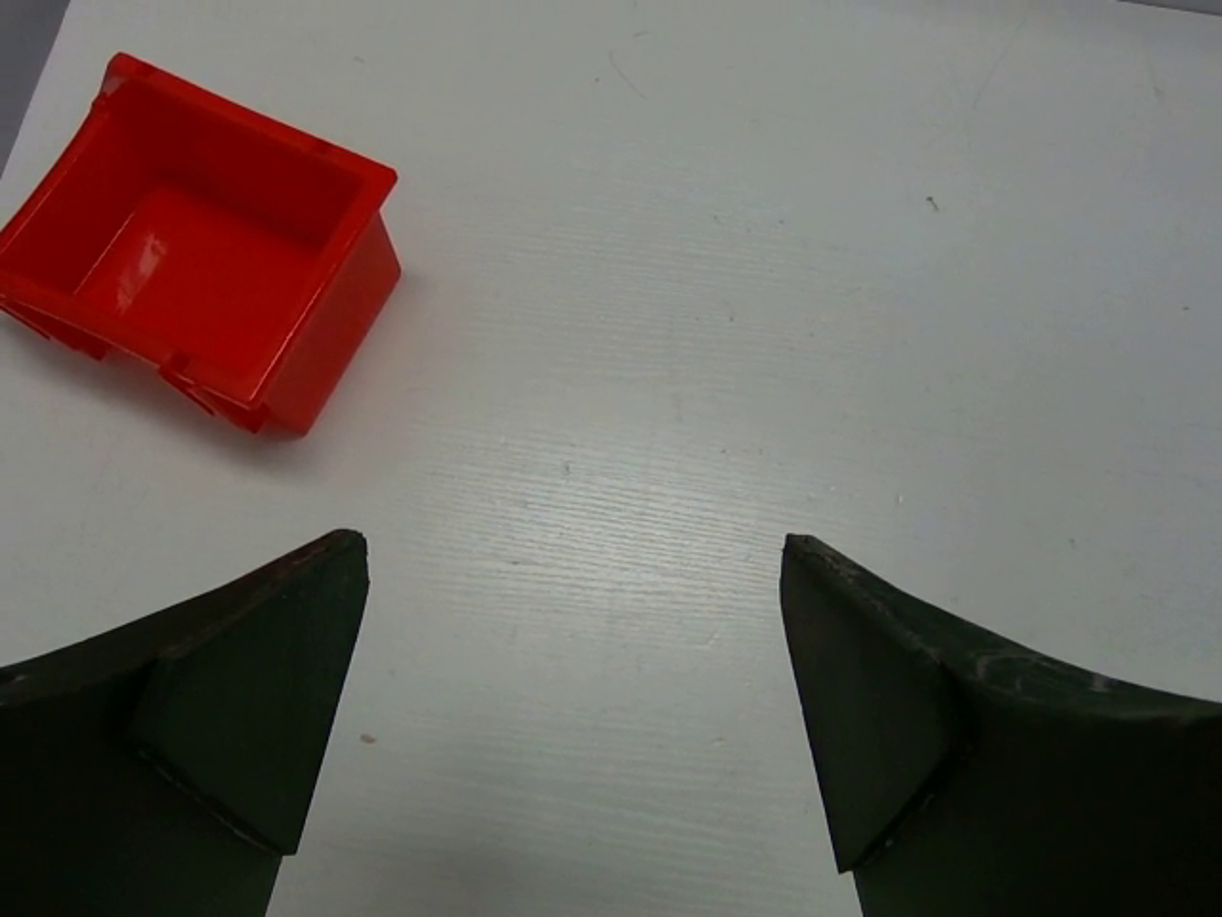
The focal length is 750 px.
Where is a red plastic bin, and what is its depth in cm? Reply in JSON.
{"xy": [197, 237], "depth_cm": 39.1}
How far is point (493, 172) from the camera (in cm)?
41.3
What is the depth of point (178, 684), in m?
0.09
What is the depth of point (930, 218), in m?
0.42
